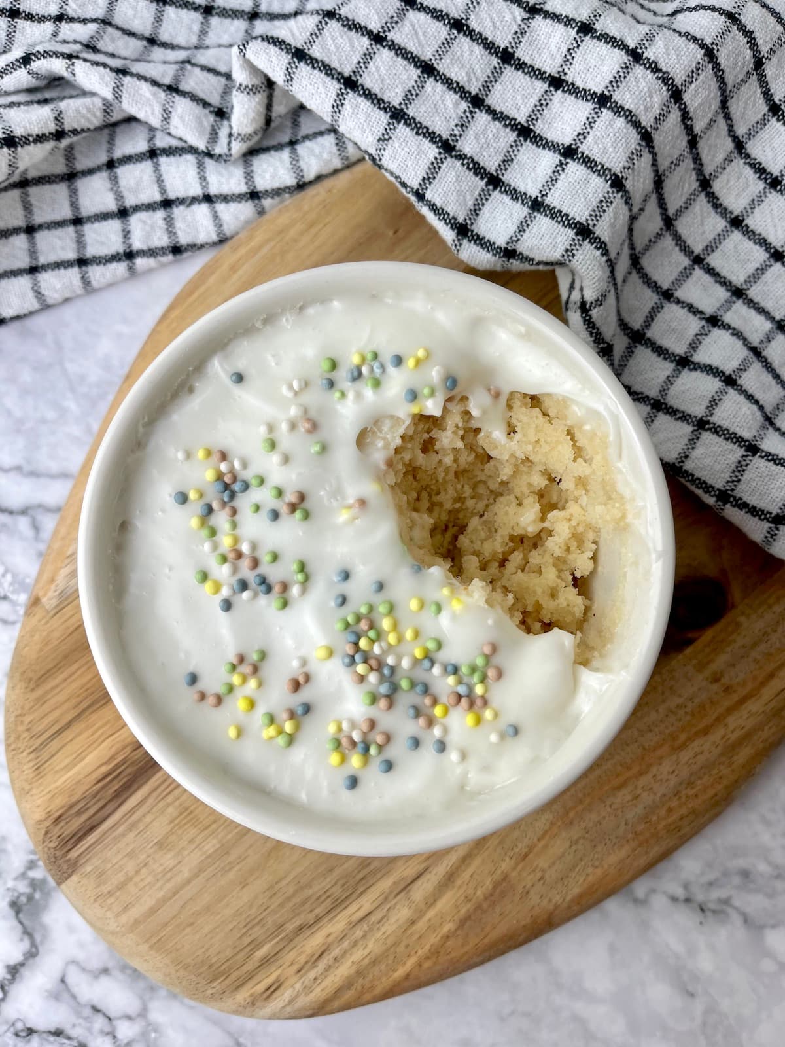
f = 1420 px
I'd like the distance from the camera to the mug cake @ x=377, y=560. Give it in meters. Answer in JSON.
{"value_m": 0.236}

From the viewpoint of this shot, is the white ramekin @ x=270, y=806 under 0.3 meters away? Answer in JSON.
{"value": true}

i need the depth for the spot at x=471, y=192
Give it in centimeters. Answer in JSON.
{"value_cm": 26.1}

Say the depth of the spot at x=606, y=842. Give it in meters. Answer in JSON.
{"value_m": 0.271}

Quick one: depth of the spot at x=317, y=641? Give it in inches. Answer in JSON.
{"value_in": 9.4}

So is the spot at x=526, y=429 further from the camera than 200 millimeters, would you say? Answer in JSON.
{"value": true}

